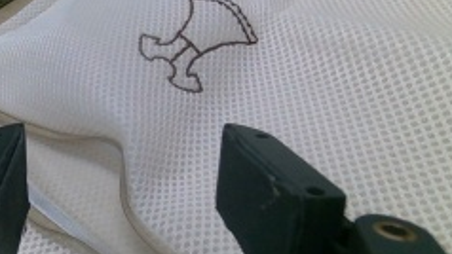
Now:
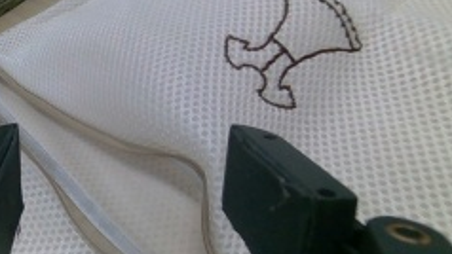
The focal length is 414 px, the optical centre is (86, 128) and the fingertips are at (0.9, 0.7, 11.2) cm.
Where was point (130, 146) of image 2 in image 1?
[61, 135]
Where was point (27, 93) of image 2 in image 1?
out of view
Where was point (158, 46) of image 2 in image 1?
[86, 48]
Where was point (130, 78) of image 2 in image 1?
[62, 77]
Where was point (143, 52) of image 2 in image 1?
[75, 54]
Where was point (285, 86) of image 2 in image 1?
[193, 73]
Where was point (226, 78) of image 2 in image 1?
[140, 68]
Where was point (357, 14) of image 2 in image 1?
[252, 13]
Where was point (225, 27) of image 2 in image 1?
[139, 27]
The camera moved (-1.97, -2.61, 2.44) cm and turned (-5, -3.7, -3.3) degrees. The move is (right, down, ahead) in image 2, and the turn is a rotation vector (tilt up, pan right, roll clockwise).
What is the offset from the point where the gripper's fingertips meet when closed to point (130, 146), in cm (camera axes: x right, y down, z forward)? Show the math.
Match in image 1: (61, 135)
Lens distortion: small
Corrected for the turn = (61, 135) rotated by (5, 3.7, 3.3) degrees = (88, 98)
Parallax in y = 98 - 146 = -48 px
Pixels from centre = 98 - 128 = -30 px
Depth = (focal length × move down - pixels from centre × move ahead) / parallax = (414 × (-2.61) - (-30) × 2.44) / (-48) = (-1080.54 - (-73.2)) / (-48) = -1007.34 / (-48) = 21.0 cm
Right of the camera = (x - centre x) × depth / focal length = (130 - 86) × 21.0 / 414 = 2.2 cm
Down from the camera = (y - centre y) × depth / focal length = (146 - 128) × 21.0 / 414 = 0.9 cm
Offset = (right, down, depth) - fingertips = (2.2, 0.9, 21.0) - (0.9, 0.7, 11.2) = (1.3, 0.2, 9.8) cm
Between the fingers? no
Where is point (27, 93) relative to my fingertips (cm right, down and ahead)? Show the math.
Match in image 1: out of view, so can't triangulate
Depth by eye ≈ 26.0 cm
Right of the camera = (x - centre x) × depth / focal length = (27 - 86) × 26.0 / 414 = -3.7 cm
Down from the camera = (y - centre y) × depth / focal length = (93 - 128) × 26.0 / 414 = -2.2 cm
Offset = (right, down, depth) - fingertips = (-3.7, -2.2, 26.0) - (0.9, 0.7, 11.2) = (-4.6, -2.9, 14.8) cm
Between the fingers? no
